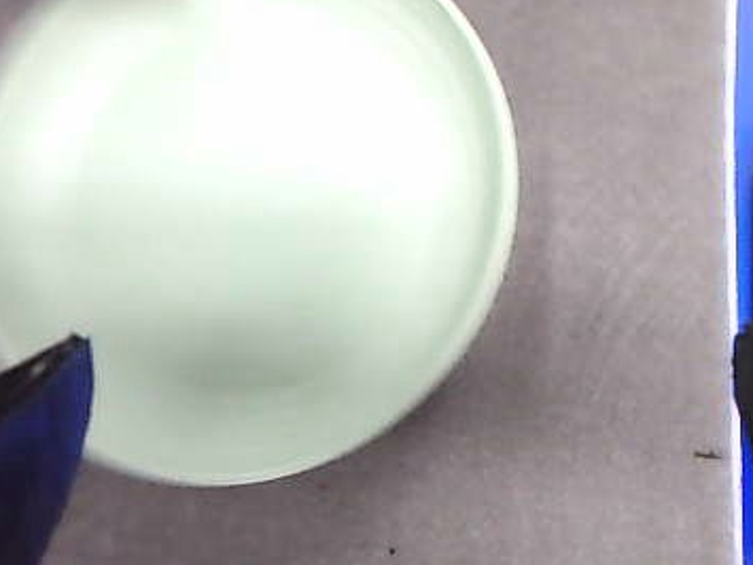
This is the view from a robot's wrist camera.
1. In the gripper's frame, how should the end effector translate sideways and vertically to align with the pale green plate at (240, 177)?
Left 68 millimeters, then down 63 millimeters
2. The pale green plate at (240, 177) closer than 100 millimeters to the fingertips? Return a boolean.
False
